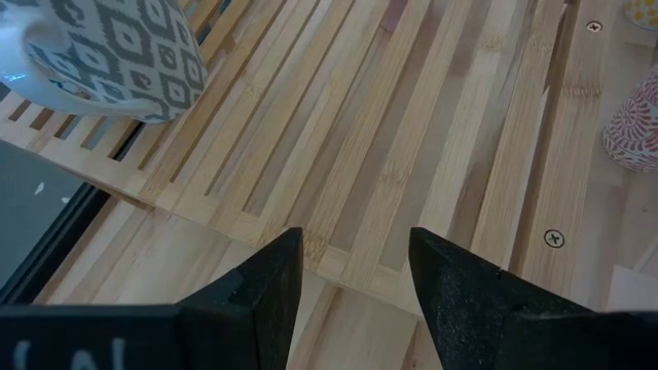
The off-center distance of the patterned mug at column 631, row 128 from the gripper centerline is 10.3 inches right.
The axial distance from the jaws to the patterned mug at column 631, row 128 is 8.0 inches.
